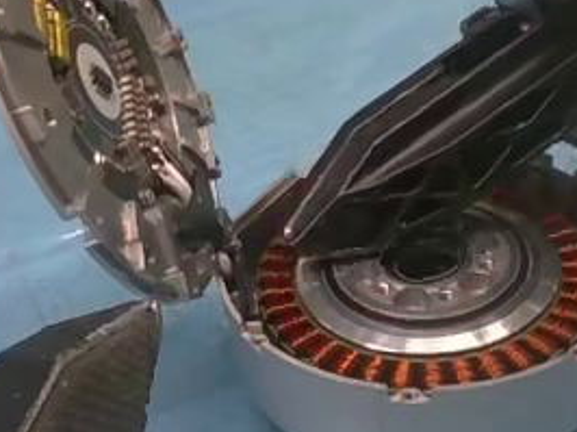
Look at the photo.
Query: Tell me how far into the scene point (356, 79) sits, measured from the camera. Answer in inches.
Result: Approx. 13.0 inches
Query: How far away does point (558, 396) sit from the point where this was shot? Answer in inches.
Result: Approx. 6.2 inches
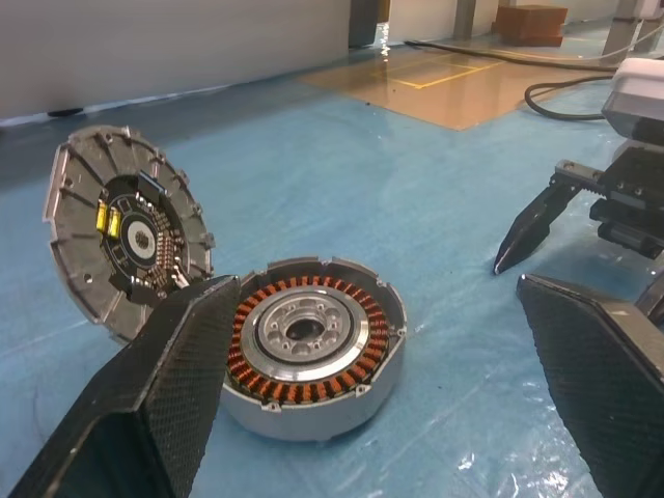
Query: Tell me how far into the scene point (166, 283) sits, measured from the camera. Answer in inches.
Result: Approx. 6.8 inches
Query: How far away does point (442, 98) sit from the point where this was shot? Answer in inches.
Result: Approx. 22.0 inches
